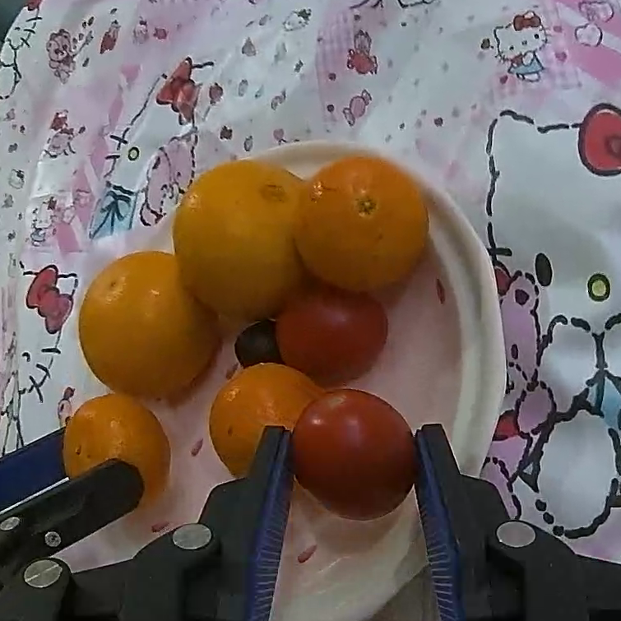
Q1. How far from the camera would you say the dark fruit at x=257, y=342 is?
(A) 7 inches
(B) 4 inches
A1. A

Q2. What depth would a depth sensor at the camera report for the dark red tomato at x=353, y=447?
(A) 1 inch
(B) 4 inches
(C) 2 inches
(D) 9 inches
A2. B

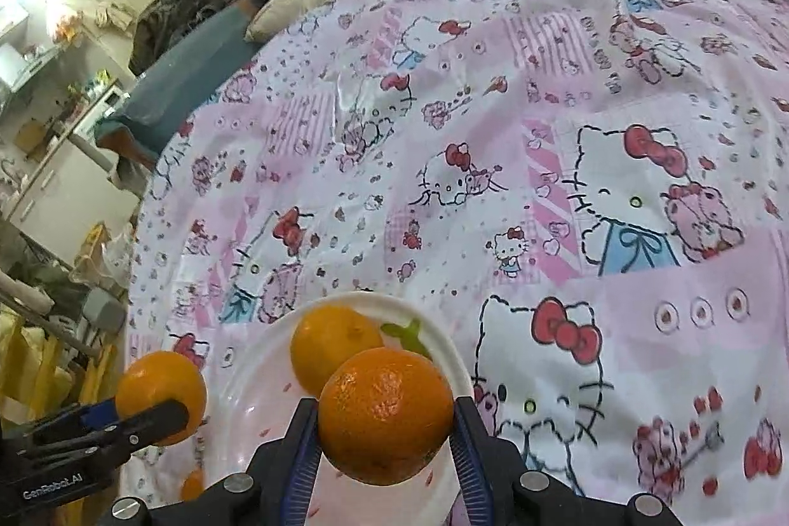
Q3. How far from the camera would you say the cloth at x=636, y=172 is?
(A) 9 inches
(B) 4 inches
A3. A

Q4. What depth would a depth sensor at the camera report for the orange at x=386, y=404?
(A) 15 inches
(B) 30 inches
(C) 8 inches
(D) 4 inches
A4. D

